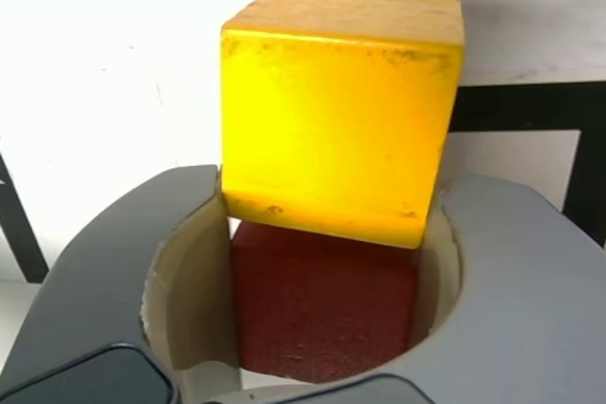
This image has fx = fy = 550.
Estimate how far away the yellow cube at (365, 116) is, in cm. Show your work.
Actual span ~ 4.0 cm
Endpoints: (222, 107), (447, 122)
Apparent span = sqrt((447 - 222)**2 + (122 - 107)**2) = 225 px
Distance from the camera = focal length * actual span / apparent span = 550 * 4.0 / 225 = 9.8 cm
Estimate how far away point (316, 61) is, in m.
0.092
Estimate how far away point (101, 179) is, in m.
0.261
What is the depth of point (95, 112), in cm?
24.0
